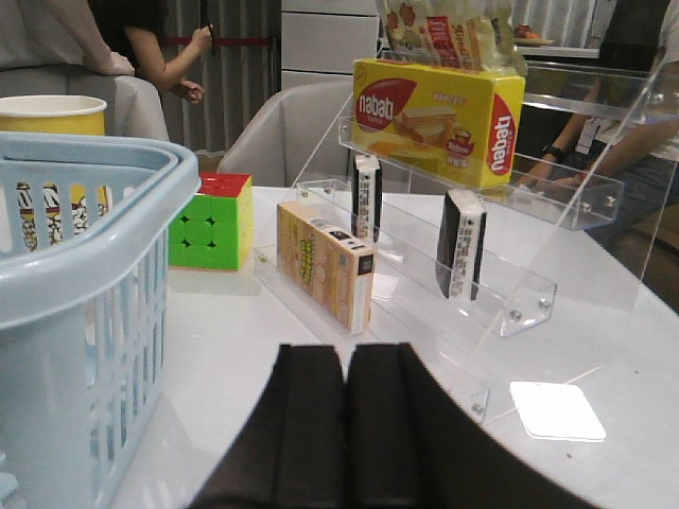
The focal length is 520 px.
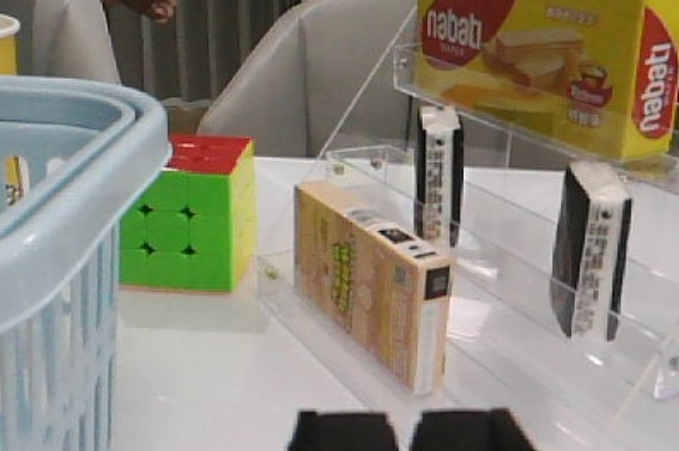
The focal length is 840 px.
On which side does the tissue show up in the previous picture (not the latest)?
Right
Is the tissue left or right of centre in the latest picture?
Right
